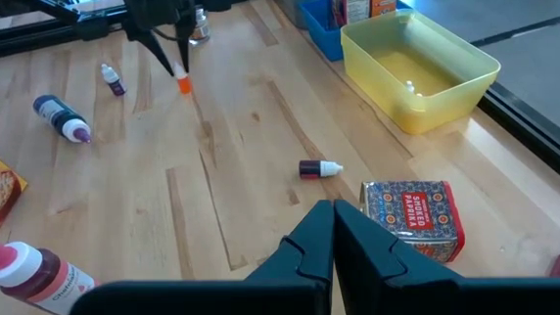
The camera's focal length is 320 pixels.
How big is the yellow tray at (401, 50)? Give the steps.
Real size ≈ 20.7 cm
Edge pixels: (341, 29), (472, 108)
Size in the image = √((472 − 341)² + (108 − 29)²) = 153 px
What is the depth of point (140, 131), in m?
0.430
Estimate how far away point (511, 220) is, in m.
0.315
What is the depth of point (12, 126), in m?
0.452
